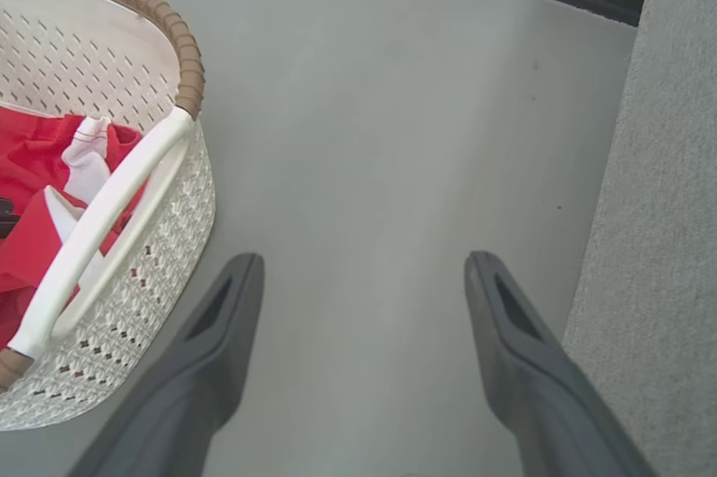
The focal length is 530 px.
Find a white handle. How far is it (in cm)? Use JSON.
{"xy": [170, 131], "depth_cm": 21.9}
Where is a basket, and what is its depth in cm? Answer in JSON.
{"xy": [12, 27], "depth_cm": 31.9}
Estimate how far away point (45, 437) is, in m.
0.317
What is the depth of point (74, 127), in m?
0.368
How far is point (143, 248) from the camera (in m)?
0.246
